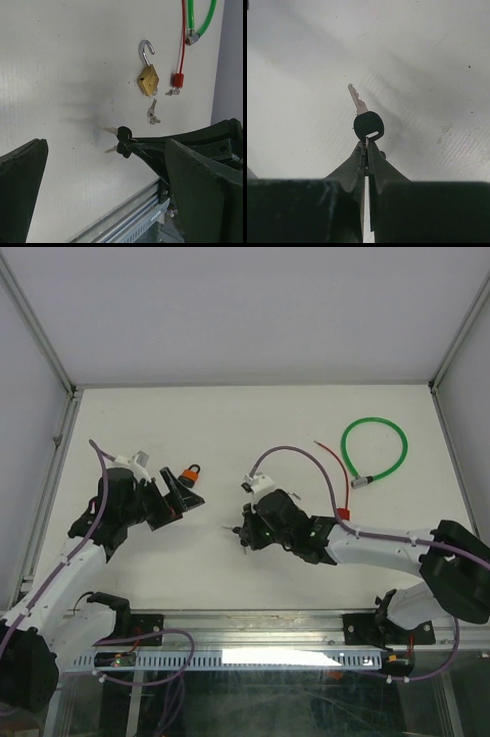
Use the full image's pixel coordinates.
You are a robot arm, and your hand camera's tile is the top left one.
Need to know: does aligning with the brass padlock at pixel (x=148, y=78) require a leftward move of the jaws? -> no
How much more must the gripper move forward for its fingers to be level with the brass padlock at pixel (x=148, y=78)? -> approx. 216 mm
